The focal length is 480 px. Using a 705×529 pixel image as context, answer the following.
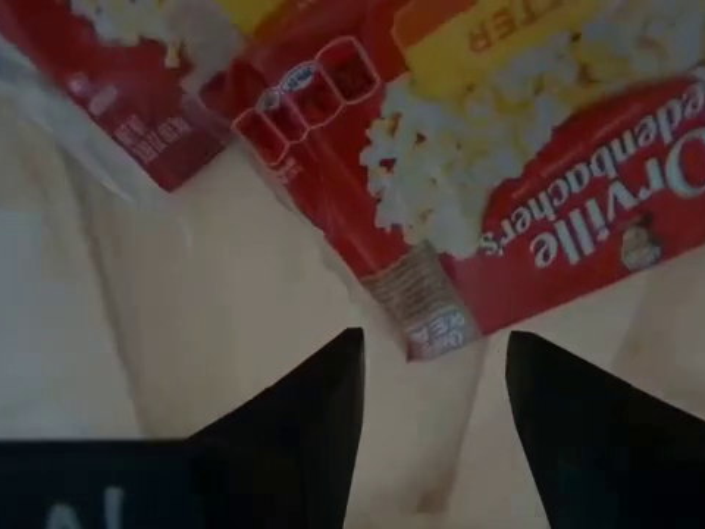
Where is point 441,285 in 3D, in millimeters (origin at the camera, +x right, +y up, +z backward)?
(24, -6, -128)

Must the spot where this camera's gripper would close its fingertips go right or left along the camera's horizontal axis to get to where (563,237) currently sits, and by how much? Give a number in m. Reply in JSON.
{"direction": "right", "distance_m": 0.034}

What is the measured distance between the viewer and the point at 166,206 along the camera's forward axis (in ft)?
0.471

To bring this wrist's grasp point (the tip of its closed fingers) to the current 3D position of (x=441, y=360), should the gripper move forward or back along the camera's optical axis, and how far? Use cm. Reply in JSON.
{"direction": "forward", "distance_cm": 5.5}

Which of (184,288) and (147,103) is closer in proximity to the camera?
(147,103)

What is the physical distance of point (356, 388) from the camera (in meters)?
0.092

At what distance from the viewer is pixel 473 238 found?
0.120 meters

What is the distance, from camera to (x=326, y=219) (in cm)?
12.2

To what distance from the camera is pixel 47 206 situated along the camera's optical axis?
0.485ft

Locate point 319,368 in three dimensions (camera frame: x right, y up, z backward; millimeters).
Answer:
(-5, -18, -82)

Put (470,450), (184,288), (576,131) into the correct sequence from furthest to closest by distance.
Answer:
(470,450), (184,288), (576,131)

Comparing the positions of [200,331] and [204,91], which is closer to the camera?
[204,91]

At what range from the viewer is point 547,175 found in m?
0.111

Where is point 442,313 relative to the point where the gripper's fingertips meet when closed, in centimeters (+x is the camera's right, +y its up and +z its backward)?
(0.5, 0.6, -2.5)

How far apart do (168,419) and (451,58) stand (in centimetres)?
16.8

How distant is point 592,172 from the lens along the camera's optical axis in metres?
0.109

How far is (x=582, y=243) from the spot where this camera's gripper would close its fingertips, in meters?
0.048

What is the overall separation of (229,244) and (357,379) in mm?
72

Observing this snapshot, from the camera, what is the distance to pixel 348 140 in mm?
112

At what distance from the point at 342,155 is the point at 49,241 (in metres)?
0.101

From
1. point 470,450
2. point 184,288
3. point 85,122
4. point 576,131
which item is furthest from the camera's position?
point 470,450

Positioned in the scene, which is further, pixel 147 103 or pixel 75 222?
pixel 75 222

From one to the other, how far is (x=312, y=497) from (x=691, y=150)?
0.111 metres

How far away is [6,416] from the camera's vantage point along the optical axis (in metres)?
0.201

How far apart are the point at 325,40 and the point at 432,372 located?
0.367ft

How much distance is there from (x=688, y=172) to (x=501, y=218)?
46 mm

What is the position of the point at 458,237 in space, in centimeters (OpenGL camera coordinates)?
(2.8, 0.7, -12.1)
